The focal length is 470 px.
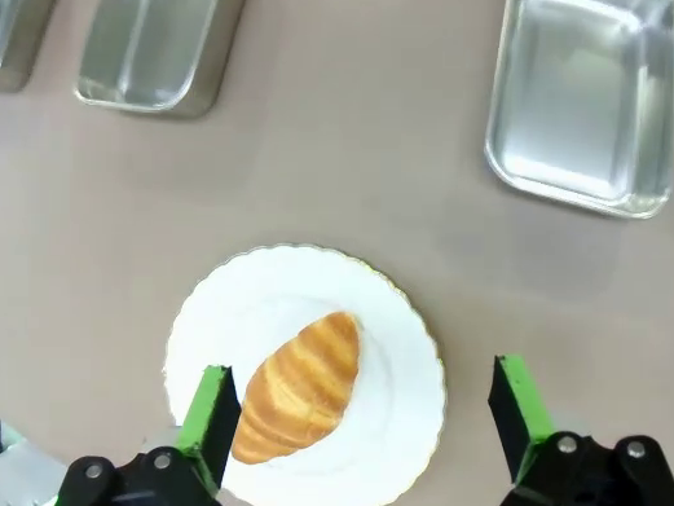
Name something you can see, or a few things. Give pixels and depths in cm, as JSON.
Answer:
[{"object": "container", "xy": [585, 80], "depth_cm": 29.8}, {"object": "white plate", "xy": [405, 423], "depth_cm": 32.0}, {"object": "bread", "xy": [299, 387], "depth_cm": 30.5}]

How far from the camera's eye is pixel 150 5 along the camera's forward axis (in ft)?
1.247

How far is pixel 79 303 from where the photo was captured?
0.401 meters

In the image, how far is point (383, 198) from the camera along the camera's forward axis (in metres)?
0.334

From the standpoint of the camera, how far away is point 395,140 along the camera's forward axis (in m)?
0.332

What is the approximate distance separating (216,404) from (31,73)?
0.498m

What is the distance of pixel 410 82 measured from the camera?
0.329m

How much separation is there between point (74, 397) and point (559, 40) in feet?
1.778

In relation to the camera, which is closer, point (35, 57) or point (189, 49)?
point (189, 49)

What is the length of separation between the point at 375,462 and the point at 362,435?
24 mm

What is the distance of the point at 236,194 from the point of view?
361 millimetres

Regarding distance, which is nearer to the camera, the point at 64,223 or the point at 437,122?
the point at 437,122

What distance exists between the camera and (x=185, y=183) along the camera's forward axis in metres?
0.371

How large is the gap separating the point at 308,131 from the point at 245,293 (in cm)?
13.2

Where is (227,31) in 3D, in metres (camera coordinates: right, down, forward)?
(-0.089, -0.177, 0.340)

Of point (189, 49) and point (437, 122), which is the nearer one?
point (437, 122)

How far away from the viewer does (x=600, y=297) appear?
29.9 centimetres

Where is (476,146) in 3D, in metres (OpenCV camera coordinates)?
(0.100, -0.076, 0.319)
